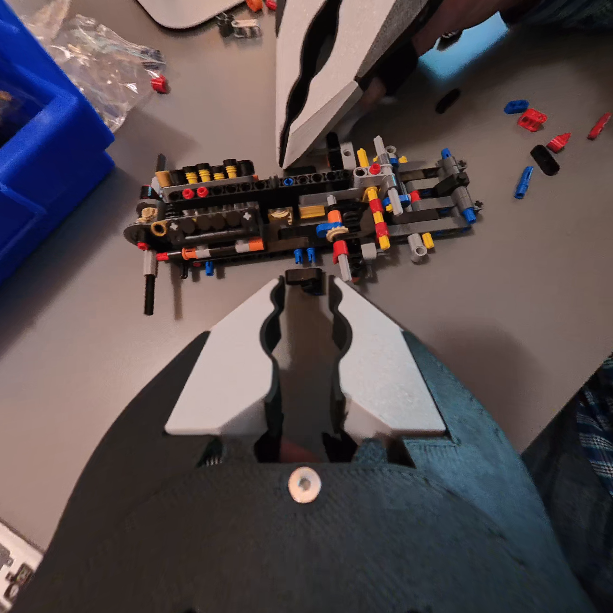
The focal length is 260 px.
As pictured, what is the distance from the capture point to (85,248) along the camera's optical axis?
175mm

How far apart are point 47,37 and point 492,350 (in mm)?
405

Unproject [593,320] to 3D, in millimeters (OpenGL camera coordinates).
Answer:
(170, -8, -152)

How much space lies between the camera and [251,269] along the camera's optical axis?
16.7 cm

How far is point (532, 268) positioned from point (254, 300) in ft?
0.569

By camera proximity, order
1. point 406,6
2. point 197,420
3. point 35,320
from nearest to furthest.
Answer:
point 197,420
point 406,6
point 35,320

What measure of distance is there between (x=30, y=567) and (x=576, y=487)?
352 mm

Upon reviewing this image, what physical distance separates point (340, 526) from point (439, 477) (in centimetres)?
2.4

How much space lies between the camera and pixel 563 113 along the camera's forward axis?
0.624 feet

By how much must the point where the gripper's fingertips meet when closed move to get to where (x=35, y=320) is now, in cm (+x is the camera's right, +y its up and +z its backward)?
(-17.1, -2.4, -1.1)

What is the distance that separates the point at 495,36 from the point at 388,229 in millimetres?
210

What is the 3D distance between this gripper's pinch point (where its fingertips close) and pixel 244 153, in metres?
0.115

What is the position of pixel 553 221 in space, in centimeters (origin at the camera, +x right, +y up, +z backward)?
(16.3, 5.6, -16.9)

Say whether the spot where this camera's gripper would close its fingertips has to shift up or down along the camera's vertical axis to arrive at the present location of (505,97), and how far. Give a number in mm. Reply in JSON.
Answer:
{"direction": "up", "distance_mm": 143}

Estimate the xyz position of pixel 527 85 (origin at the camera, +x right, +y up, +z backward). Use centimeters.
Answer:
(17.0, 17.0, -19.8)

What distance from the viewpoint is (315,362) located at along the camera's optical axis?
0.152m

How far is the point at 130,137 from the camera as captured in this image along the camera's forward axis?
197 millimetres

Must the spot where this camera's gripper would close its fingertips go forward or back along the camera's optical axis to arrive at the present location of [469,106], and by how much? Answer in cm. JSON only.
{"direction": "forward", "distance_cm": 4.3}

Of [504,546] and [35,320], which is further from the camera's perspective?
[35,320]

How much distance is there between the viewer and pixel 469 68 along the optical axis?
0.669ft

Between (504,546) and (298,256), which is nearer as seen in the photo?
(504,546)

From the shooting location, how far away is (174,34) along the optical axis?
224 millimetres

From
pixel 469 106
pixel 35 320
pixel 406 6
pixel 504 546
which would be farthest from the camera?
pixel 469 106

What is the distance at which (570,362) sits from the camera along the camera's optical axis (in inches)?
5.78

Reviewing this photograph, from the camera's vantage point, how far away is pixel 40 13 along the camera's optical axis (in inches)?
8.56

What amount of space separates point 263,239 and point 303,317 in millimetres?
54

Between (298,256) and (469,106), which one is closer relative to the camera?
(298,256)
